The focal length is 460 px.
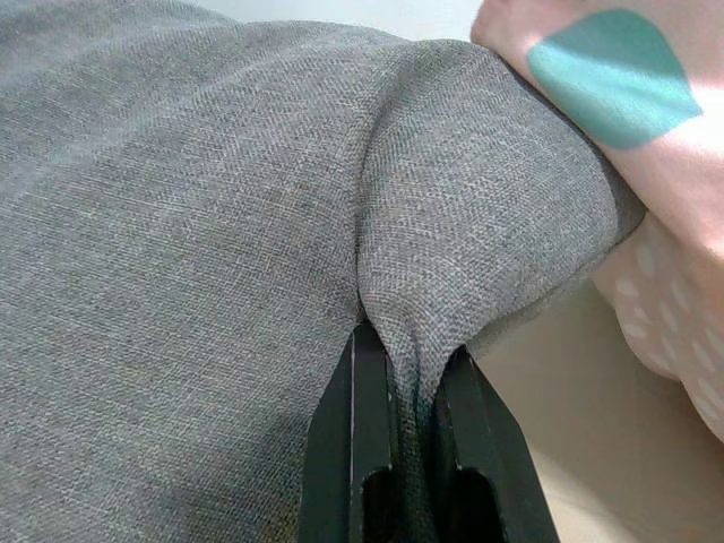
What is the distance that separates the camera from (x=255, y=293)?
0.104 m

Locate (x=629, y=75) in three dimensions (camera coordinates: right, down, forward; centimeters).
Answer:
(6.7, -4.7, 11.4)

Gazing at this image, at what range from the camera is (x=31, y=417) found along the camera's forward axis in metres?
0.094

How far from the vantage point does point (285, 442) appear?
0.093 meters

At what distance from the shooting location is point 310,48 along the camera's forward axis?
4.85 inches

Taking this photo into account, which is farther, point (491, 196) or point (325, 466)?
point (491, 196)

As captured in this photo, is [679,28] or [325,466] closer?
[325,466]

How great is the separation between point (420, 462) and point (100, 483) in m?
0.062

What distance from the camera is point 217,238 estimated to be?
10.6 centimetres

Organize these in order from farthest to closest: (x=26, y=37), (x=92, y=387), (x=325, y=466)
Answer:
(x=26, y=37) → (x=92, y=387) → (x=325, y=466)

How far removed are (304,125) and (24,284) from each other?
0.244 ft

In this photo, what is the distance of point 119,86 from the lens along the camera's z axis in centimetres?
13.5

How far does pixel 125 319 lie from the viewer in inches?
3.96

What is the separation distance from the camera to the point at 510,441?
0.069 m

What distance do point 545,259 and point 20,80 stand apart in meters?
0.164

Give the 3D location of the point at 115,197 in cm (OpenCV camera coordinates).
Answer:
(-5.9, -1.7, 11.2)

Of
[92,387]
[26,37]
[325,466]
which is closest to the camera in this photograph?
[325,466]

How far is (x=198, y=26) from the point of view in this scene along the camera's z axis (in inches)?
5.64

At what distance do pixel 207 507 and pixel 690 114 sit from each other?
0.137 m

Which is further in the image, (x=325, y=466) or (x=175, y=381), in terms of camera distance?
(x=175, y=381)

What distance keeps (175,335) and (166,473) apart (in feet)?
0.090

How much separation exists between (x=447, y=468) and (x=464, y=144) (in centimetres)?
7.1

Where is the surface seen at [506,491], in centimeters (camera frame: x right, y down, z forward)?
(2.0, 3.0, 6.2)
